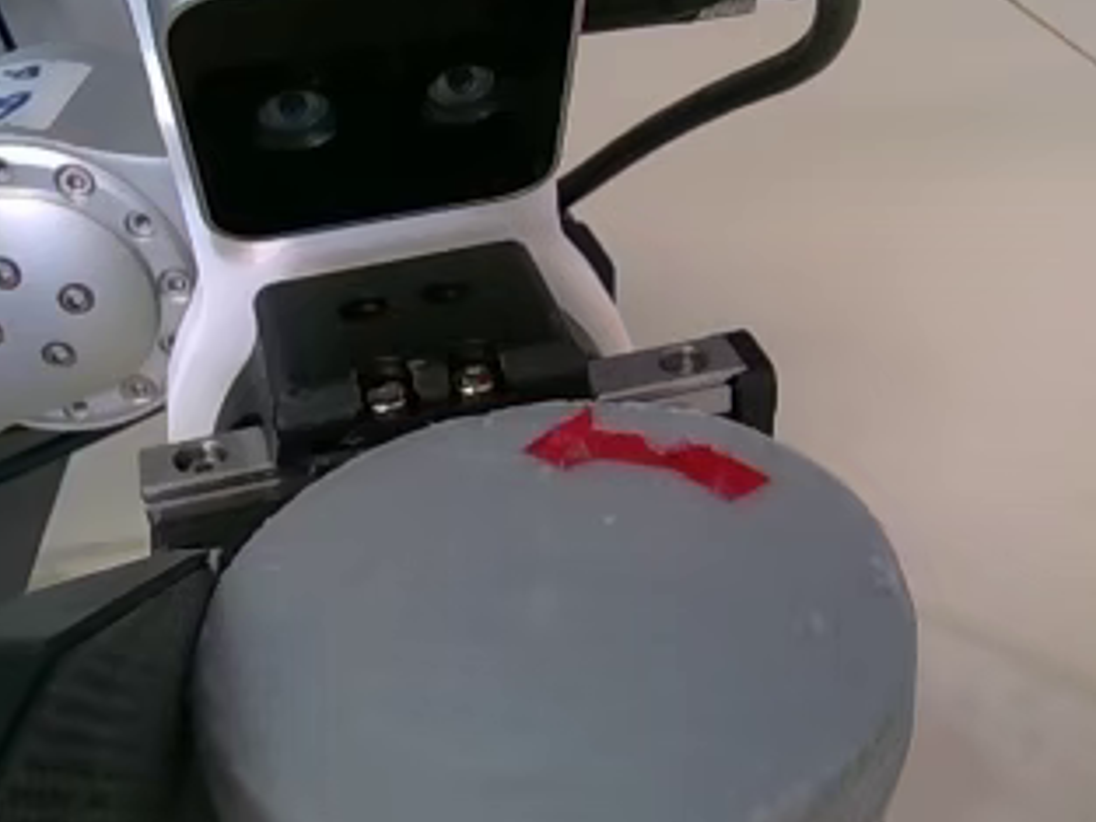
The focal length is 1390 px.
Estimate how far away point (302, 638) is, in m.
0.093
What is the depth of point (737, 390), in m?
0.163
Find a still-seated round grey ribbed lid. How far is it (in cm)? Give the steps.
Pixel: (558, 680)
Opposite edges: (197, 697), (912, 697)
Apparent size = 912 - 197 = 715 px
Actual size ≈ 4.6 cm
Depth = focal length · actual size / apparent size = 1390 · 4.6 / 715 = 8.9 cm
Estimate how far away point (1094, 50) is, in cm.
55.4
